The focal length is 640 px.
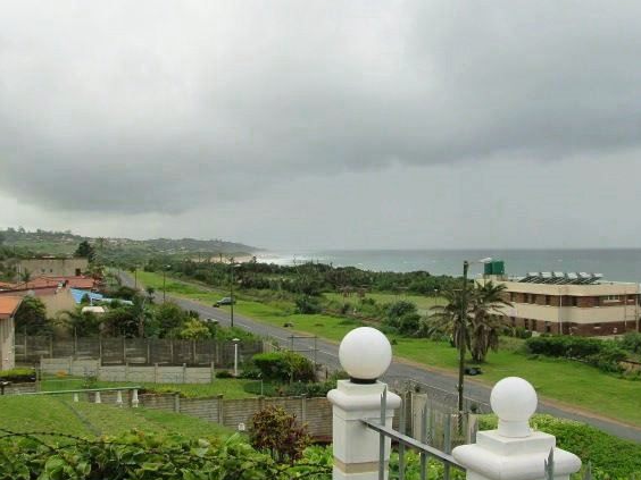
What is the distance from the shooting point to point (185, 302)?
222 ft

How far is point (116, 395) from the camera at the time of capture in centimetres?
1972

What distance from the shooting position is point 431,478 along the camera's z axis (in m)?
4.90

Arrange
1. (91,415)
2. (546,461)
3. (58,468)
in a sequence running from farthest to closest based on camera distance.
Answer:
(91,415) → (58,468) → (546,461)

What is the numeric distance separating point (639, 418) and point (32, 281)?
47.3m

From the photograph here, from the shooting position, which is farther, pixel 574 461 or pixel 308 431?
pixel 308 431

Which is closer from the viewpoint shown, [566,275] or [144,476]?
[144,476]

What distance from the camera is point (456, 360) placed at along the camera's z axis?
37958 mm

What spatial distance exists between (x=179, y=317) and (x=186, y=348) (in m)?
8.64

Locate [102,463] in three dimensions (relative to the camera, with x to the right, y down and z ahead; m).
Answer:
(-1.39, 1.43, 4.13)

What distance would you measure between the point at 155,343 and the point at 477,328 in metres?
17.4

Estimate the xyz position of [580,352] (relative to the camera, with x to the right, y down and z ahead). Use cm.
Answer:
(1520, 660, 3698)

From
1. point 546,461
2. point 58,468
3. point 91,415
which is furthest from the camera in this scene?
point 91,415

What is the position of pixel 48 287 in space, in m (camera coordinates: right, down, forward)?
(-17.75, 3.15, 42.65)

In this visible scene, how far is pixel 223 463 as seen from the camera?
412 centimetres

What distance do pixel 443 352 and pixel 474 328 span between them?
19.6 feet

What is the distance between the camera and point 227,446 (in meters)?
4.45

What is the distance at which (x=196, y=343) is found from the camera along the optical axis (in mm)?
30246

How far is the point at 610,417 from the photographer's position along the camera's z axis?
84.1 feet

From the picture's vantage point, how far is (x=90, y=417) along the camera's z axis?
14.7 meters

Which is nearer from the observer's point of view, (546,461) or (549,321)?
(546,461)

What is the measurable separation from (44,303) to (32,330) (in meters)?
4.00

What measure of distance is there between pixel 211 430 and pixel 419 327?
33365mm
